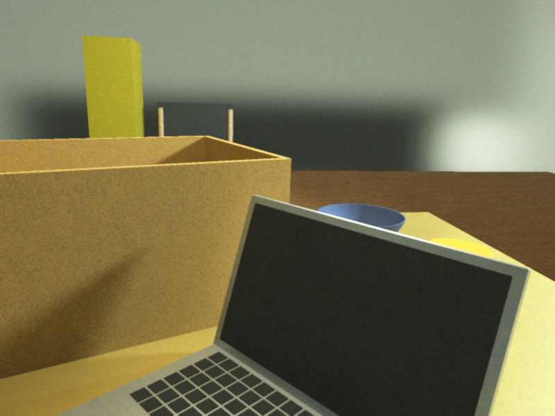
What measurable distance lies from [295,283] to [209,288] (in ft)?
0.515

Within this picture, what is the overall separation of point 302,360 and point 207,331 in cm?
18.1

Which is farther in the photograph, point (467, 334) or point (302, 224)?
point (302, 224)

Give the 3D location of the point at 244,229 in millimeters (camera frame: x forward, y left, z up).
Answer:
(534, 39, -25)

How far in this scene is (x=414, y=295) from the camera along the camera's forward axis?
383mm

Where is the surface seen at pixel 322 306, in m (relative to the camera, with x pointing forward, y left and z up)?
(0.443, -0.044, -0.097)

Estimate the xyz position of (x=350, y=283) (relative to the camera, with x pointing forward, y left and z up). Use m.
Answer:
(0.426, -0.069, -0.071)

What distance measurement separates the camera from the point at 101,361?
1.693 feet

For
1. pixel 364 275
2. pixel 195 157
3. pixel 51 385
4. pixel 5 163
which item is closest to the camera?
pixel 364 275

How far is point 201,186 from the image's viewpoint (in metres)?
0.542

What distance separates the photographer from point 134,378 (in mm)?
488

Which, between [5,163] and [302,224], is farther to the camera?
[5,163]

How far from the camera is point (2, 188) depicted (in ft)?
1.440

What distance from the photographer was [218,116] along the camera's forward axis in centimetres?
252.3

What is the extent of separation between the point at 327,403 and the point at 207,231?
24.7cm

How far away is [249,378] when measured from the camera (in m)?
0.473

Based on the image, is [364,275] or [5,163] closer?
[364,275]

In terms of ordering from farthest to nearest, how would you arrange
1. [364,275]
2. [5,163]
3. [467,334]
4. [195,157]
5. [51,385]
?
[195,157] → [5,163] → [51,385] → [364,275] → [467,334]

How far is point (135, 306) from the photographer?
537mm

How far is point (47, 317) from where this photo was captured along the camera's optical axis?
489mm

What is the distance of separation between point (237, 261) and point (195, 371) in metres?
0.130

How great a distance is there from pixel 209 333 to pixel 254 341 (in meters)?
0.109

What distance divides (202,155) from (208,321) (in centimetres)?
35.5
